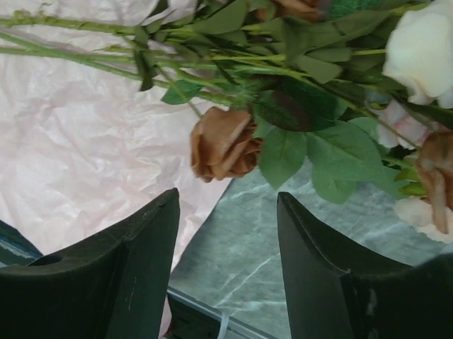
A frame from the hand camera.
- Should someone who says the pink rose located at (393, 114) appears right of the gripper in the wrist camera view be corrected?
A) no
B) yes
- A)
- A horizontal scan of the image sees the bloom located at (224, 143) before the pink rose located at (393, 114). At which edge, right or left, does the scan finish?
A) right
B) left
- A)
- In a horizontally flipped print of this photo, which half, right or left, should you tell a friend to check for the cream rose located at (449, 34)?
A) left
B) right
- A)
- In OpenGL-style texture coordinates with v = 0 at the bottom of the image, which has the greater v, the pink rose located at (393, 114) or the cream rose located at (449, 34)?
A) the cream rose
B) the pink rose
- A)
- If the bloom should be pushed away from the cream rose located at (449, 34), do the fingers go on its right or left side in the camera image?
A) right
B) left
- A)
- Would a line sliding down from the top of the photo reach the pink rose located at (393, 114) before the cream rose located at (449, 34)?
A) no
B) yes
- A)
